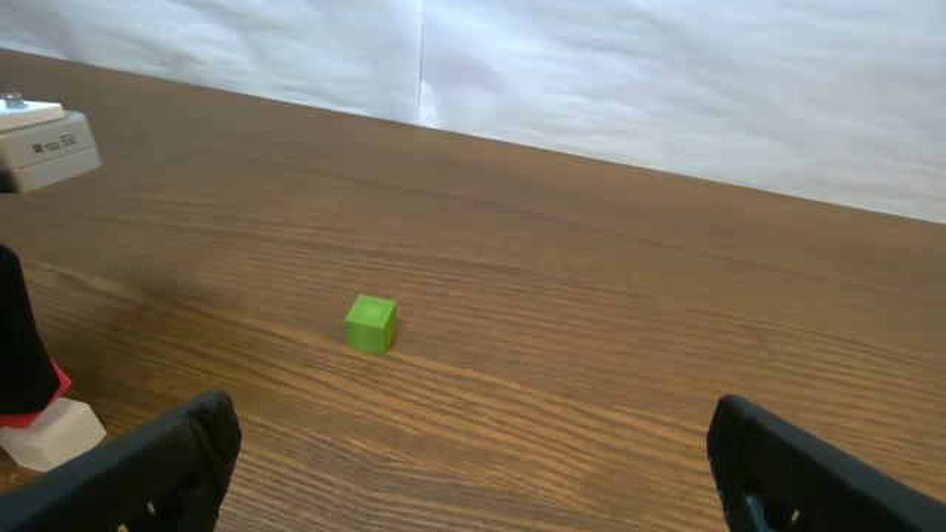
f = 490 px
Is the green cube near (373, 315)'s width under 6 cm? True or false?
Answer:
True
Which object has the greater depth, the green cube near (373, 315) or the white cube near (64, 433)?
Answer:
green cube
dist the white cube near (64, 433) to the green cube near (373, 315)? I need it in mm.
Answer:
166
